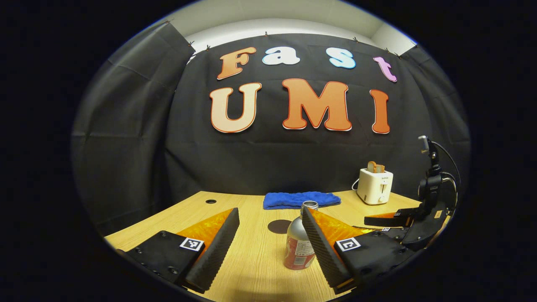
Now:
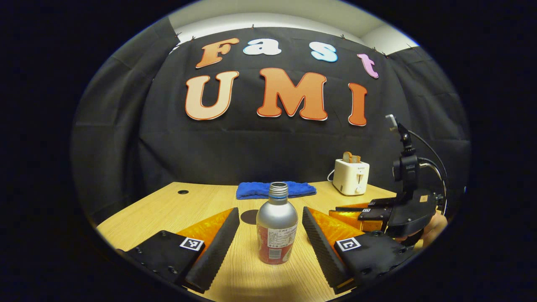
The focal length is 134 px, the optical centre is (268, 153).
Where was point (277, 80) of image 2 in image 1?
[300, 91]
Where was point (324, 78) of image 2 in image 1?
[346, 87]
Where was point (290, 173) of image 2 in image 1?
[316, 184]
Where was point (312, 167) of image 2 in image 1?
[337, 177]
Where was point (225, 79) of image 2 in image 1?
[248, 92]
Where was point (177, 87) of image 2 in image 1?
[201, 99]
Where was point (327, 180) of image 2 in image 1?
[351, 189]
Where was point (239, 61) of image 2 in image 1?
[260, 72]
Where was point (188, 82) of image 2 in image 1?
[211, 94]
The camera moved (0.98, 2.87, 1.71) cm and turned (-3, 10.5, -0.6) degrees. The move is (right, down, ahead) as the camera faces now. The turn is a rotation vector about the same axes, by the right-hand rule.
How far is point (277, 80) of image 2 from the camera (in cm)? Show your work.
In image 1: (300, 91)
Lens distortion: too large to triangulate
Depth: about 56.8 cm
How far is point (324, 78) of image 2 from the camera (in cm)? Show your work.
In image 1: (346, 87)
Lens distortion: too large to triangulate
Depth: about 58.9 cm
